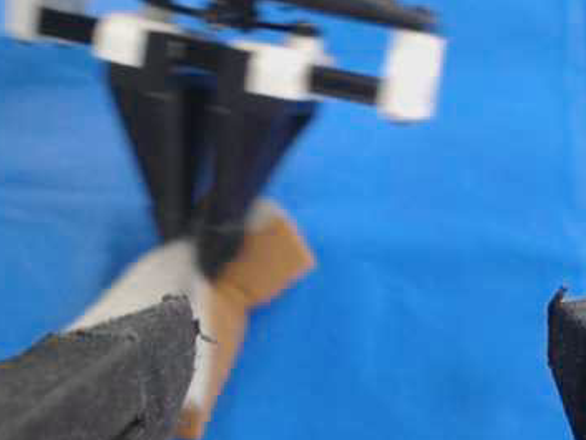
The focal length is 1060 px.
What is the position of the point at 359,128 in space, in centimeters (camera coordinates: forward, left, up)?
(45.4, -2.8, 3.9)

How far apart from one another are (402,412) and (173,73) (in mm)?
140

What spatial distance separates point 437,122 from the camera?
456 millimetres

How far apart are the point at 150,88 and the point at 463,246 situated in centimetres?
15.0

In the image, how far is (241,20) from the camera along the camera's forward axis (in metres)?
0.326

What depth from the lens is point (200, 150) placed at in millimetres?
345

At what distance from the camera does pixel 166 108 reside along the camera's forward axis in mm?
323

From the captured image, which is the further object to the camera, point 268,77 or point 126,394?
point 268,77

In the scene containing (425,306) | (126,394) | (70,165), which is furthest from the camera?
(70,165)

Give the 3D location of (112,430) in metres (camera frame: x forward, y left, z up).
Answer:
(0.130, 0.022, -0.026)

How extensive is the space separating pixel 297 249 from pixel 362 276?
4.0cm

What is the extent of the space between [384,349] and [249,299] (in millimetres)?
53

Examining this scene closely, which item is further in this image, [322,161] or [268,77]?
[322,161]

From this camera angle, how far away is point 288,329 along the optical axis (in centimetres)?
38.9

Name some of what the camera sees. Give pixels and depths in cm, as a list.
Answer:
- sponge (236, 291): 36.6 cm

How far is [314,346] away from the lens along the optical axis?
384 millimetres

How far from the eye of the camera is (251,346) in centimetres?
38.5

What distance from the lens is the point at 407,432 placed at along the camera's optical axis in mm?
360
